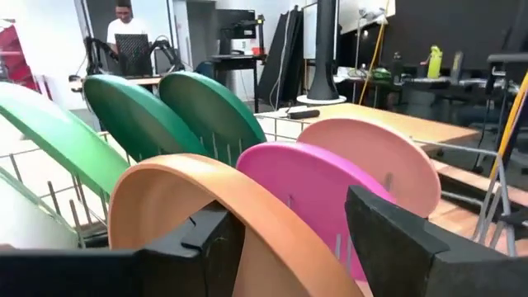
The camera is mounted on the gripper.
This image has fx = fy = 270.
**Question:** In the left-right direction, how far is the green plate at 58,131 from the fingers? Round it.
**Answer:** Left: 20cm

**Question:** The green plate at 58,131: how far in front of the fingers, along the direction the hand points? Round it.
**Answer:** 13cm

